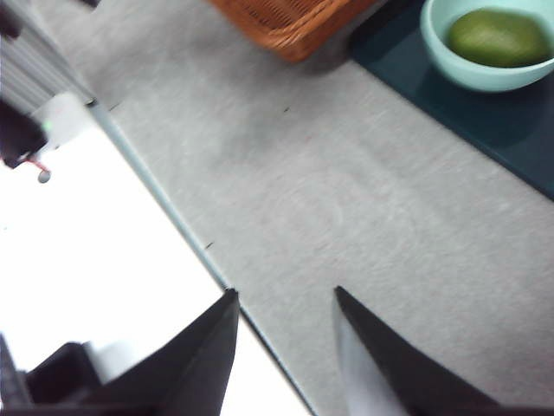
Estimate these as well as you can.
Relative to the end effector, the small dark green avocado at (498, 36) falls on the right.
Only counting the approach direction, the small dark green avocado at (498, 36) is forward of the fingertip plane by 23 cm.
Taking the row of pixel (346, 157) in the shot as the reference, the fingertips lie below it.
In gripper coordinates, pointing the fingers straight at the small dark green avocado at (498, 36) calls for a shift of 17 cm to the right and 9 cm up.
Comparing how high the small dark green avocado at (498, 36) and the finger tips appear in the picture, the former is higher.
